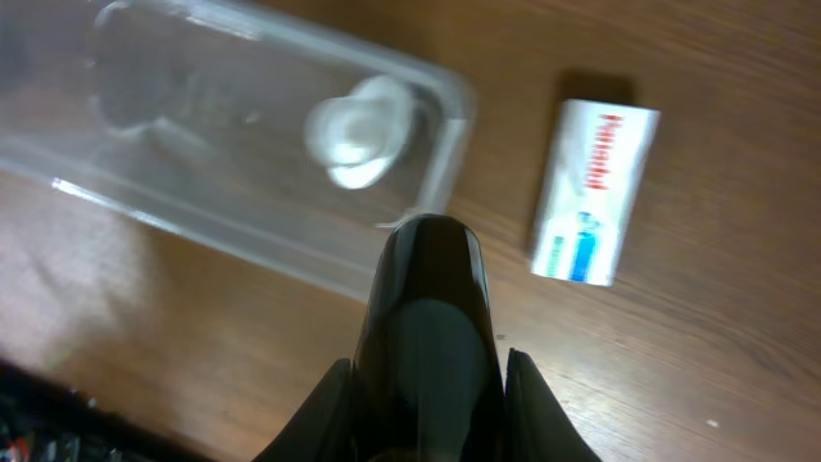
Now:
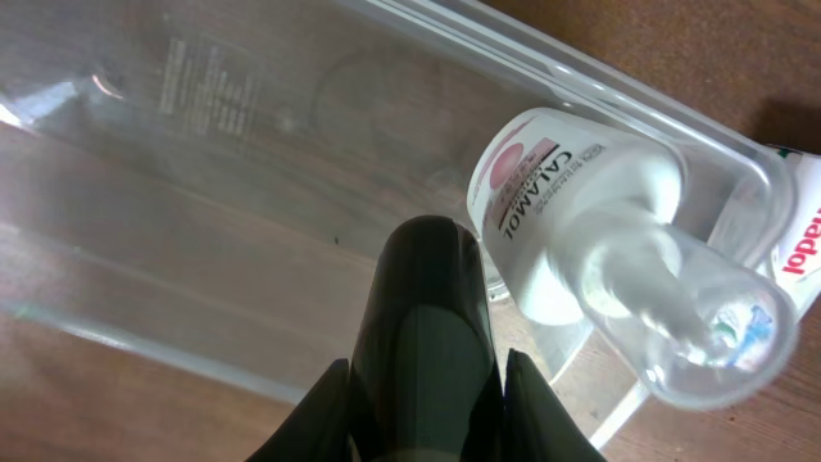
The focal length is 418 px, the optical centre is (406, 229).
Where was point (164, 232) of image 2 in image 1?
[184, 197]
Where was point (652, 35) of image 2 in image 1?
[471, 36]
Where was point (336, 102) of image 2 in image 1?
[281, 101]
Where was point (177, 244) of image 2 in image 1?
[191, 205]
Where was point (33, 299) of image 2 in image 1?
[107, 250]
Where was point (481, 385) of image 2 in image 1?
on the gripper
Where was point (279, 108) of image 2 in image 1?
[247, 108]
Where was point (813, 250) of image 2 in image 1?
[606, 170]
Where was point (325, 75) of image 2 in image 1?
[272, 85]
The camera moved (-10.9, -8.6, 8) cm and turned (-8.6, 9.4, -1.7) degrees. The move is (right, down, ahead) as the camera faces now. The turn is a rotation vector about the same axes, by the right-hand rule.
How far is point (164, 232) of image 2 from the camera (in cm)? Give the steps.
In image 1: (184, 197)
Lens distortion: small
Without the rotation = (184, 197) rotated by (8.6, -9.4, 1.7) degrees = (81, 116)
Disparity in y = 116 - 232 = -116 px
Pixels from centre = 116 - 229 = -113 px
Depth = (focal length * move down - pixels from centre * move ahead) / disparity = (418 * (-8.6) - (-113) * 8) / (-116) = (-3594.8 - (-904)) / (-116) = -2690.8 / (-116) = 23.2 cm
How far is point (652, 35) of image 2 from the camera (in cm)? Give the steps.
In image 1: (471, 36)
Lens distortion: small
Without the rotation = (471, 36) rotated by (8.6, -9.4, 1.7) degrees = (411, -42)
Disparity in x = 411 - 652 = -241 px
Pixels from centre = 411 - 406 = 5 px
Depth = (focal length * move right - pixels from centre * move ahead) / disparity = (418 * (-10.9) - 5 * 8) / (-241) = (-4556.2 - 40) / (-241) = -4596.2 / (-241) = 19.1 cm
